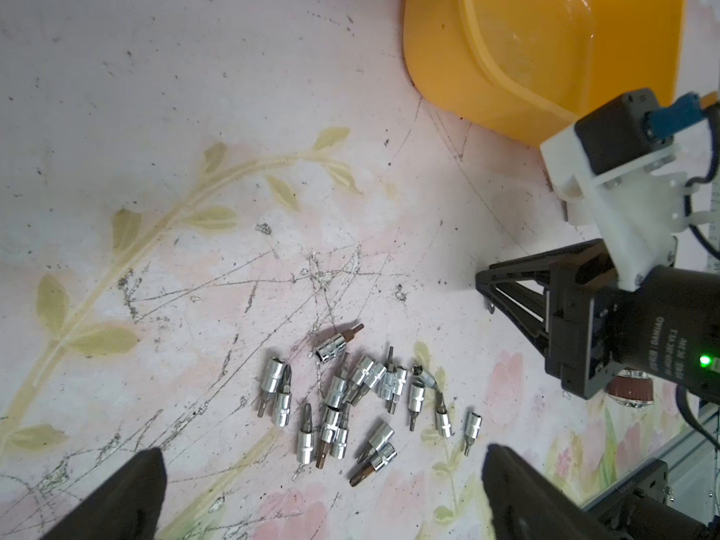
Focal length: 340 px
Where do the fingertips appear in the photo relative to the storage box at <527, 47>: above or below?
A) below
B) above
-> A)
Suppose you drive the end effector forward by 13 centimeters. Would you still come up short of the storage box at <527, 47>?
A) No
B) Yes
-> B)
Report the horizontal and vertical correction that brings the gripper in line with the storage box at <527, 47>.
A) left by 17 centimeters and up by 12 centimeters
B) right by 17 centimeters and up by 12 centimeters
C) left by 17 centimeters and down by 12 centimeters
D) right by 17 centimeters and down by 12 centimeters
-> B)
